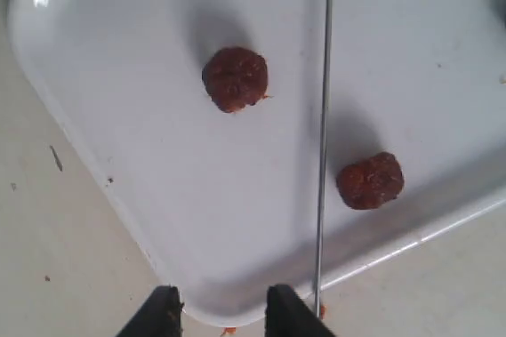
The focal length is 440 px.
Q: Once the photo is flipped left to right, which side of the frame holds the dark scratch at (58,162), left or right?
A: right
Q: Suppose the dark scratch at (58,162) gets nudged to the left in the picture; would it end up more centred?
A: no
